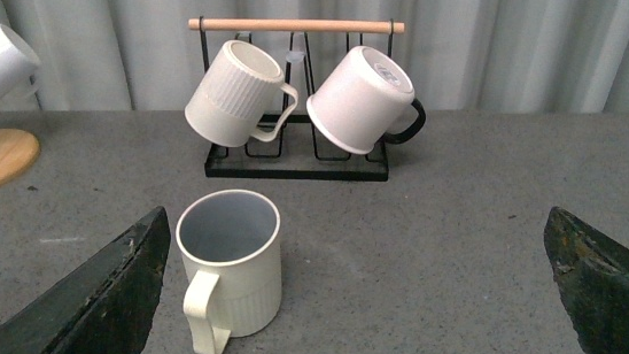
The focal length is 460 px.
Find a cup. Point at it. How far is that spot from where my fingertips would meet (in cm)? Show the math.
Where the fingertips would meet: pixel (346, 218), depth: about 10.0 cm
Cup: pixel (228, 269), depth: about 32.8 cm
Forward = object depth - fingertip depth = 32.8 - 10.0 = 22.8 cm
Right of the fingertips: about -6.7 cm
Down from the fingertips: about 8.8 cm
Total distance = sqrt(forward^2 + right^2 + down^2) = sqrt(22.8^2 + (-6.7)^2 + 8.8^2) = 25.3 cm
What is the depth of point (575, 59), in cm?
69.3
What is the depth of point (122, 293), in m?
0.078
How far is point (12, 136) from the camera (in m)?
0.623
